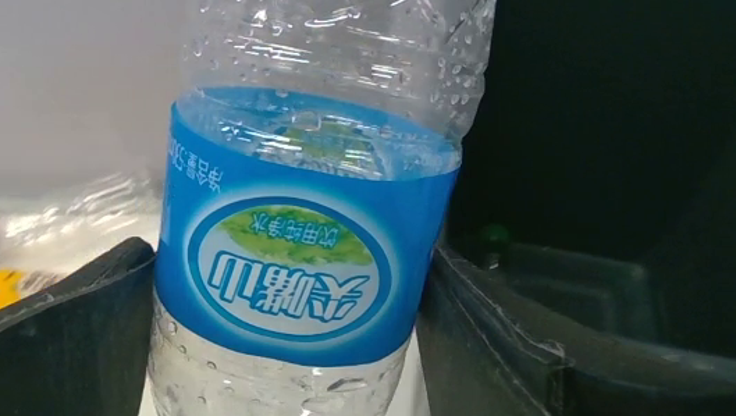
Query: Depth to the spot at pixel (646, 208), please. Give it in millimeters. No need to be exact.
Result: 584
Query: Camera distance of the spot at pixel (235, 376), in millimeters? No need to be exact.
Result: 117
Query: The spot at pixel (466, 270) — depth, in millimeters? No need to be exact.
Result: 120
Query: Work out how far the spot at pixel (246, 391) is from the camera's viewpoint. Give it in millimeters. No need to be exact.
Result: 120
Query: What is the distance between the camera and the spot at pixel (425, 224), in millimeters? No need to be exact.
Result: 114
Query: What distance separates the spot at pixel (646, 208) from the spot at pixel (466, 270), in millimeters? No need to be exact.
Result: 520
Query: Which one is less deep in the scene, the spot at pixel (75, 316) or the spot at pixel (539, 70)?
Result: spot at pixel (75, 316)
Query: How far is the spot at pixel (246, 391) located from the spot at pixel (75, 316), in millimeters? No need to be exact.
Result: 42
